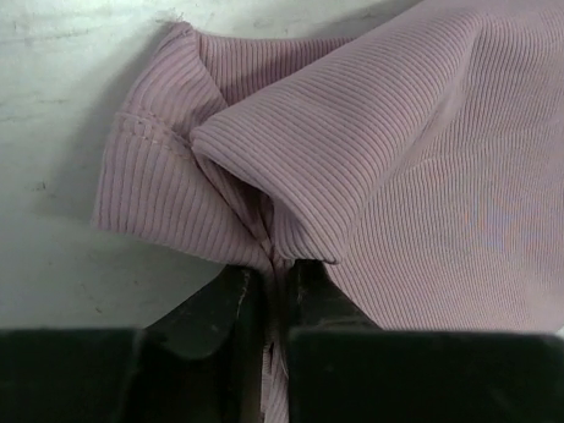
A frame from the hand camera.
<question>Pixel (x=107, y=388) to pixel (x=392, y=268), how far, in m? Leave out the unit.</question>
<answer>0.151</answer>
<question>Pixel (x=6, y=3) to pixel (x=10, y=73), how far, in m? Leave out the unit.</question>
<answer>0.014</answer>
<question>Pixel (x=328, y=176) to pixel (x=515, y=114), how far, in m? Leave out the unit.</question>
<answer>0.107</answer>
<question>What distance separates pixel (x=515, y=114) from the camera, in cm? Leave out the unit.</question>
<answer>17.9</answer>
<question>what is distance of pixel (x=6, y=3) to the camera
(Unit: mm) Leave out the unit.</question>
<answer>95</answer>
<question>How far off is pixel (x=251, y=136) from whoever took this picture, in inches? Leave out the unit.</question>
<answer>4.4</answer>
